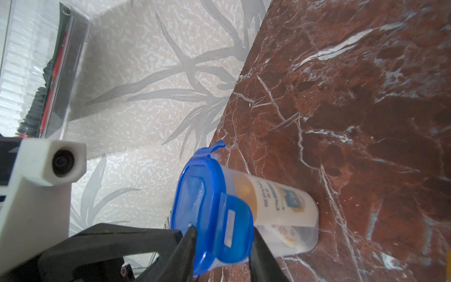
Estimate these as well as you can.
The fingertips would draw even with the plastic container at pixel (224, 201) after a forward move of 0.7 cm.
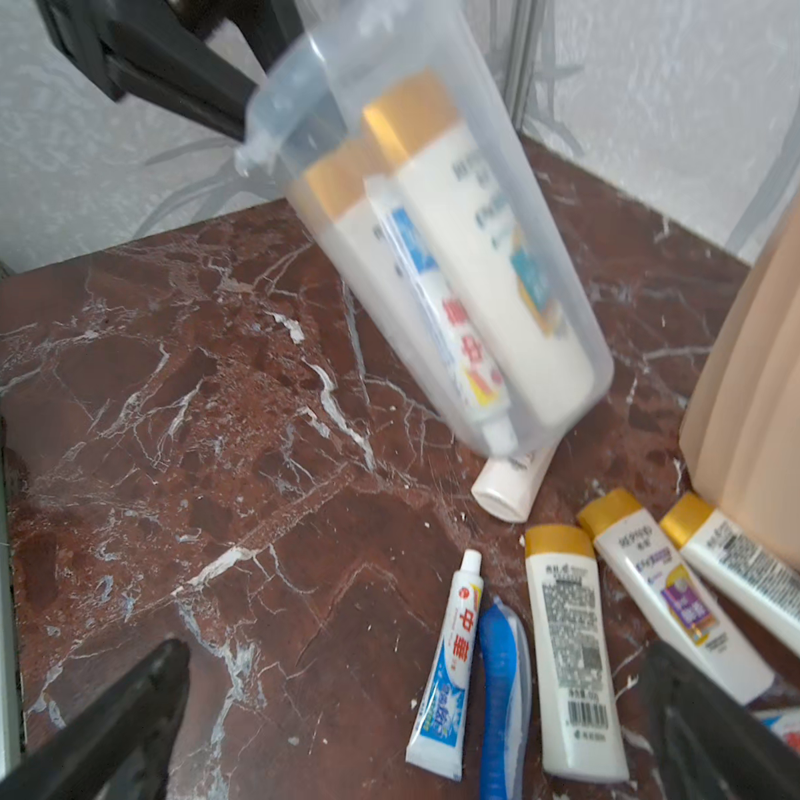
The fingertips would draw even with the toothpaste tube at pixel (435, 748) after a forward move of 6.8 cm.
